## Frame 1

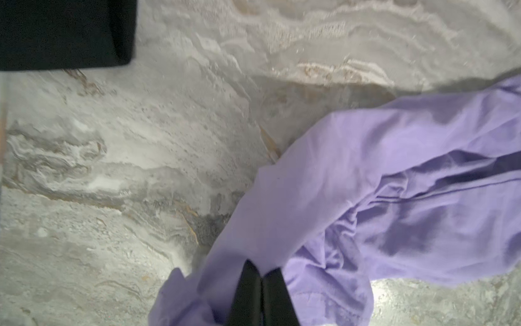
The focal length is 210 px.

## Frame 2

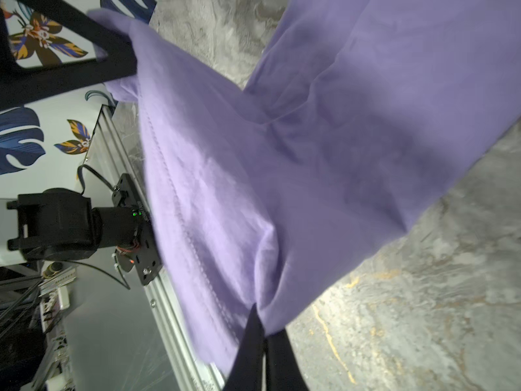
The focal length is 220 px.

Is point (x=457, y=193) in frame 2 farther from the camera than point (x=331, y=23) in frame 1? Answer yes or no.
no

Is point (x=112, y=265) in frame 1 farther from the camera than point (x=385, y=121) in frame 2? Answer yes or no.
yes

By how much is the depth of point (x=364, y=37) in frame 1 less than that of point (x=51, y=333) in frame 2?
39.9 cm

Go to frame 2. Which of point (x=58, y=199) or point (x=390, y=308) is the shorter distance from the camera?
point (x=390, y=308)

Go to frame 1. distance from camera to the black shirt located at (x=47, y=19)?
roughly 18.9 cm

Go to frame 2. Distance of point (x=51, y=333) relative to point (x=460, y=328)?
roughly 90.1 cm

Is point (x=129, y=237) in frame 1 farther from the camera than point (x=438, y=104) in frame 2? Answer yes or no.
yes

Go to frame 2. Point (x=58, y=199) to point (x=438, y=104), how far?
roughly 45.2 cm

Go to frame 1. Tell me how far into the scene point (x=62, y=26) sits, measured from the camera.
roughly 18.9 cm

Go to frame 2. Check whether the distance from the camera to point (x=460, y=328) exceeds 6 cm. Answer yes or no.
yes

